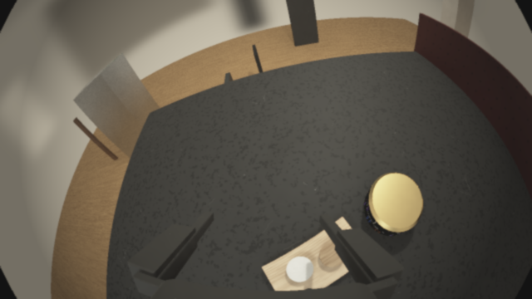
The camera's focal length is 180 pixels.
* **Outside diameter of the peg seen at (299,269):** 3cm
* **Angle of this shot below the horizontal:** 51°
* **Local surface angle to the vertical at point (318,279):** 90°
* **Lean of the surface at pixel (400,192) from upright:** 90°
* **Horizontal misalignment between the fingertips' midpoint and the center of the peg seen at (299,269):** 6cm
